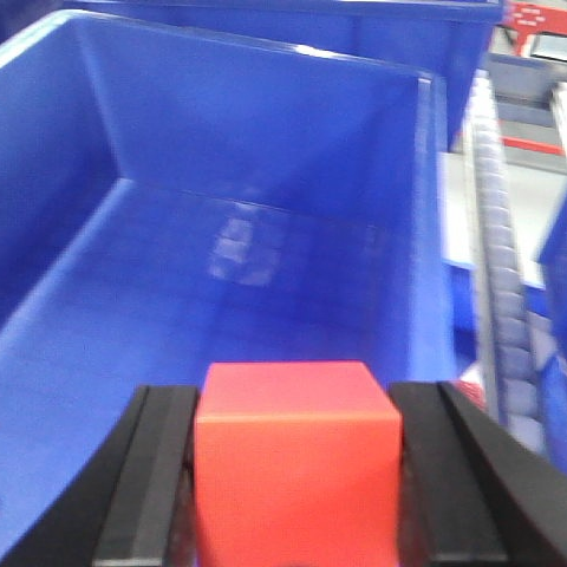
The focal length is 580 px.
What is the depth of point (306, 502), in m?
0.097
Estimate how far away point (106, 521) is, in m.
0.076
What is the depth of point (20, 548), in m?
0.071
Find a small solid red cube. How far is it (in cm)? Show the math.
Location: (299, 437)
Edge pixels: (195, 464), (398, 464)
Size in pixels = 398 - 195 = 203 px
Actual size: about 3.3 cm
Depth = focal length * actual size / size in pixels = 580 * 3.3 / 203 = 9.4 cm
